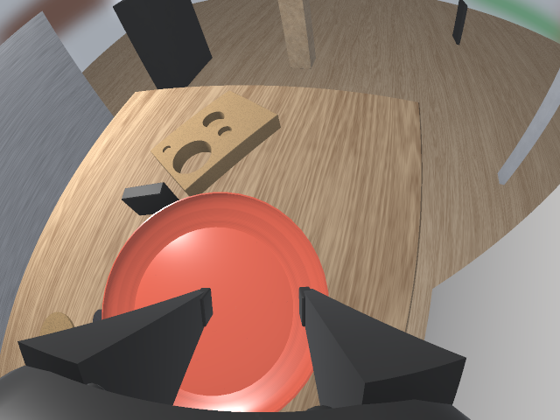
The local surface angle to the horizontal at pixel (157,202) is 90°.
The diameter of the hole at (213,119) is 1.2in.
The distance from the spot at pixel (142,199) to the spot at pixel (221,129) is 5.0in.
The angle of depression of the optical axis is 59°.
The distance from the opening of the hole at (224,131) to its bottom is 0.3in.
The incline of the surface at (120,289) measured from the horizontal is 31°.
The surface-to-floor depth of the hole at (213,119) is 0.5in.
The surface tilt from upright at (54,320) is 90°.
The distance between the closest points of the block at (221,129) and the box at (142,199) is 0.4in.
